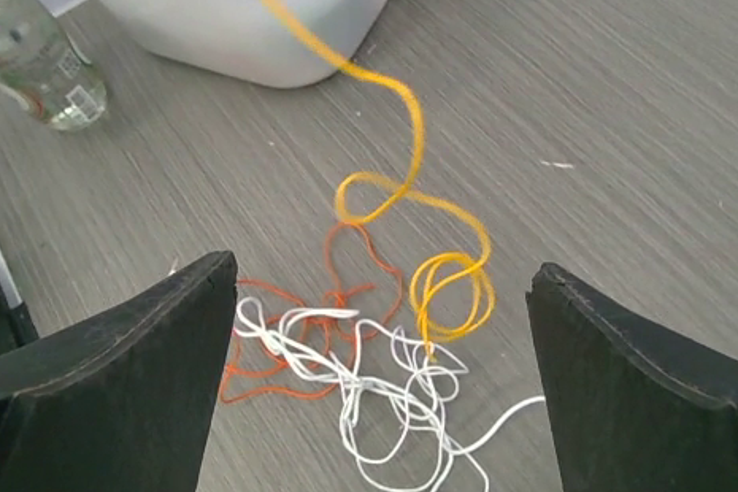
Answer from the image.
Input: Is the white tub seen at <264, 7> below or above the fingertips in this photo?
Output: Above.
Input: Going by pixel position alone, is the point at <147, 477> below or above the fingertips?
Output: Below.
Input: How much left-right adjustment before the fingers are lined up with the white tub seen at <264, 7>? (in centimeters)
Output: 8.1 cm left.
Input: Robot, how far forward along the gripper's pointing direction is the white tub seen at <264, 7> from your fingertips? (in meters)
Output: 0.272 m.
